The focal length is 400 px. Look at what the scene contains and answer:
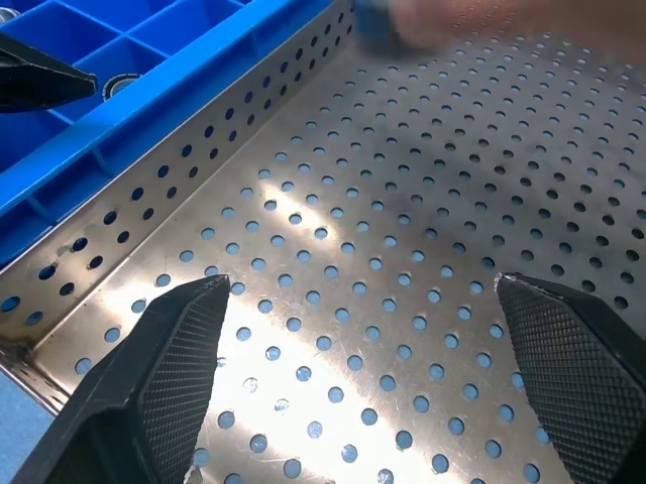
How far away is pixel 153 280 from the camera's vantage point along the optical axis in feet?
0.64

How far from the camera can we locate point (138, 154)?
0.18 metres

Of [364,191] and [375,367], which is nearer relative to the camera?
[375,367]

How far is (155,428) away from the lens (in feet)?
0.20

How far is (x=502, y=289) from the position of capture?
0.10 meters

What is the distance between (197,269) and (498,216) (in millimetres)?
167

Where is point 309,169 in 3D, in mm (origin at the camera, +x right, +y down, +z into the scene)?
(-6, -42, 233)

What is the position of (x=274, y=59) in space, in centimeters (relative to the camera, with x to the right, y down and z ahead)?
(-2.5, -10.1, 22.0)

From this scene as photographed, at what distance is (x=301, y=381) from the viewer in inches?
6.90

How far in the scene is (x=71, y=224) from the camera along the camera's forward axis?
15.7 centimetres

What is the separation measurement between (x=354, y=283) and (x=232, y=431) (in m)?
0.09

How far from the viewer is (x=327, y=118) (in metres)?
0.26

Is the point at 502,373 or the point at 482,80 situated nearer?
the point at 502,373

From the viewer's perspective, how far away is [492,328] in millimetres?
192

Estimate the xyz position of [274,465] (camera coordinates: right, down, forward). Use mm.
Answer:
(-18, 90, 159)

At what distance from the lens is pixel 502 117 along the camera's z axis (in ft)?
0.88

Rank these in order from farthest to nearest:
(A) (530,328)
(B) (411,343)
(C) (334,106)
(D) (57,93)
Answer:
(C) (334,106) → (B) (411,343) → (D) (57,93) → (A) (530,328)

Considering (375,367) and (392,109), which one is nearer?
(375,367)

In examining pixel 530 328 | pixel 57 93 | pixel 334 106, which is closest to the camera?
pixel 530 328

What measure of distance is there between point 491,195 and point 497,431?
0.13 meters

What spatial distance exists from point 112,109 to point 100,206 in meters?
0.04

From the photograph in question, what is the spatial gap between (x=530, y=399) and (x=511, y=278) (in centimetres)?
2.8

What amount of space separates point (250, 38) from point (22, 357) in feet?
0.60
